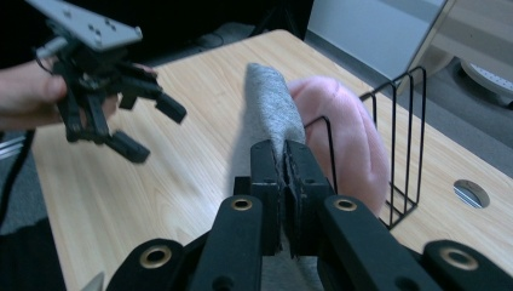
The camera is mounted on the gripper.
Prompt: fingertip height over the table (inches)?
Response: About 9.5 inches

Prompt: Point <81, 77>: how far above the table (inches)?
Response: About 6.5 inches

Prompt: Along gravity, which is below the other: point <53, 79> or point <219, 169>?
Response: Point <219, 169>

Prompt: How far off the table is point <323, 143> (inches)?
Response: About 5.9 inches

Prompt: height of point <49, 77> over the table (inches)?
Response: About 6.8 inches

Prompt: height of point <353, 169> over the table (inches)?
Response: About 5.6 inches

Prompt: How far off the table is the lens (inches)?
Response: About 13.0 inches

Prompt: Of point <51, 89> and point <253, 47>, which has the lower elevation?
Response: Point <253, 47>

